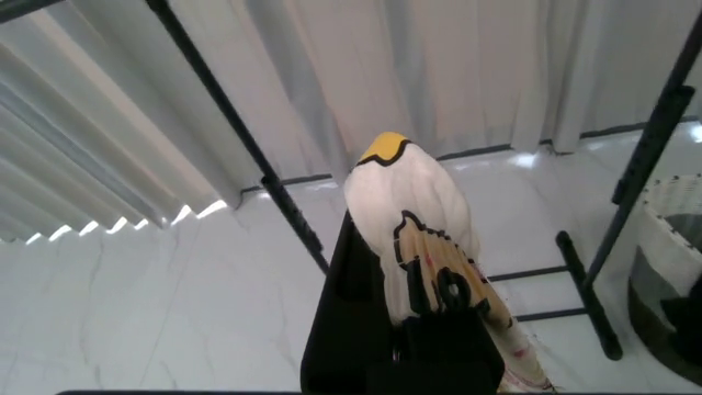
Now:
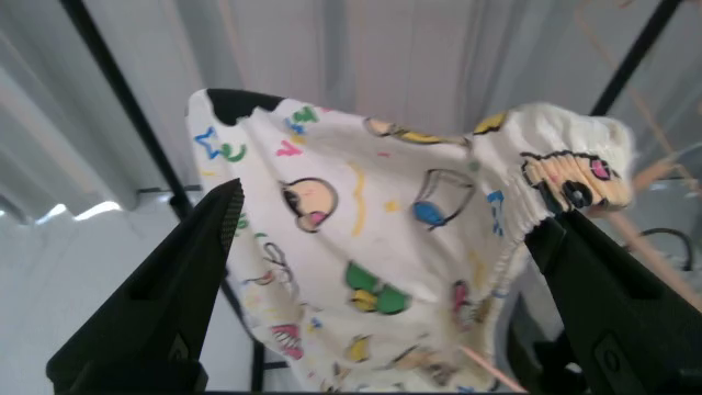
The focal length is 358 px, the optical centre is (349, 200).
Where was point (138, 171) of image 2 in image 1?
[238, 175]
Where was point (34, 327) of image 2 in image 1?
[179, 309]
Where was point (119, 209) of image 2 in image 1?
[227, 207]
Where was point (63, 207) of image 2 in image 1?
[187, 209]
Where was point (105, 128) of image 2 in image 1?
[209, 138]
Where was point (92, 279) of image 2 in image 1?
[215, 268]
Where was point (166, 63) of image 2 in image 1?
[249, 70]
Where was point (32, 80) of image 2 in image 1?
[152, 106]
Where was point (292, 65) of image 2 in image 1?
[359, 48]
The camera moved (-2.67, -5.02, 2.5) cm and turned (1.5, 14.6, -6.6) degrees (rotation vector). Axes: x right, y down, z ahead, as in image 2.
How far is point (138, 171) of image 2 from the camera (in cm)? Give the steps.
Same point in image 1: (238, 175)
Lens distortion: small
Without the rotation = (238, 175) rotated by (-1.5, -14.6, 6.6) degrees = (131, 162)
Shift in y = 162 - 171 = -9 px, too small to triangulate
Depth by eye ~ 149.5 cm
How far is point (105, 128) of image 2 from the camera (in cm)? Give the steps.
Same point in image 1: (209, 138)
Lens distortion: small
Without the rotation = (209, 138) rotated by (-1.5, -14.6, 6.6) degrees = (100, 116)
Shift in y = 116 - 128 = -12 px
Pixels from centre = 116 - 200 = -84 px
Depth = (focal length * move down - pixels from centre * move ahead) / shift = (358 * (-5.02) - (-84) * 2.5) / (-12) = (-1797.16 - (-210)) / (-12) = -1587.16 / (-12) = 132.3 cm
